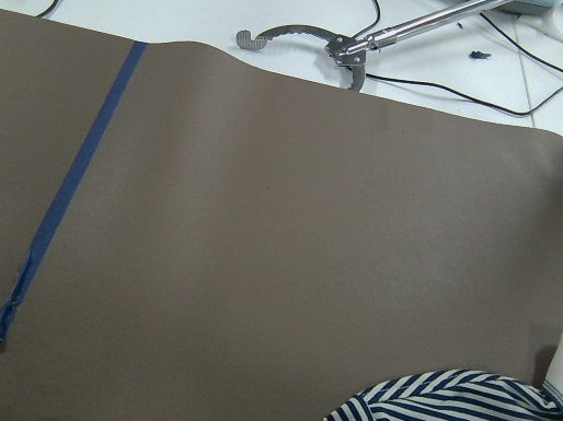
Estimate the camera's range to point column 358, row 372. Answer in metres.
0.281 metres.
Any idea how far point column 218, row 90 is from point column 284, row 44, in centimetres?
23.5 centimetres.
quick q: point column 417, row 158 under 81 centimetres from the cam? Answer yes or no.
Yes.
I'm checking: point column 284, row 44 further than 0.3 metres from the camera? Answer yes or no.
Yes.
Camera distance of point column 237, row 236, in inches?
12.6 inches.
